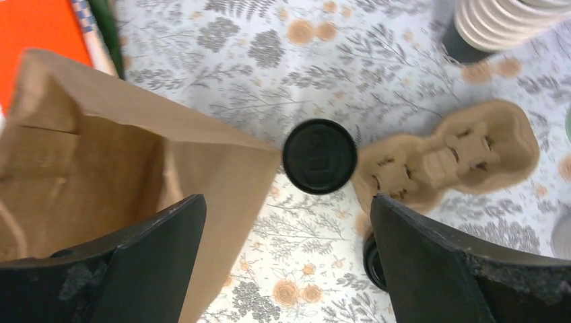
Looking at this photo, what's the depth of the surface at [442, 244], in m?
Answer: 0.081 m
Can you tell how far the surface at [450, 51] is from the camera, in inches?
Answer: 14.8 in
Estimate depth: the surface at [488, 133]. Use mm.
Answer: 382 mm
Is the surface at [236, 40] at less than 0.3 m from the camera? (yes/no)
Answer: No
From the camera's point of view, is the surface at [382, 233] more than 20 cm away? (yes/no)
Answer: No
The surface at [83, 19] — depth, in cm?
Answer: 46.8 cm
